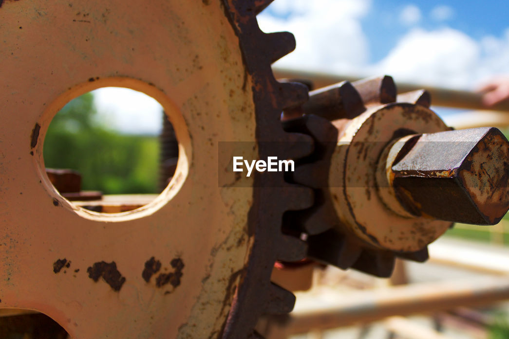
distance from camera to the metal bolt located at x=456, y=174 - 32.0 cm
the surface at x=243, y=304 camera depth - 37.7 cm
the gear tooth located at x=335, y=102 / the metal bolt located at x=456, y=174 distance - 13.5 cm
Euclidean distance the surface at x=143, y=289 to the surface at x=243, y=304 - 6.5 cm
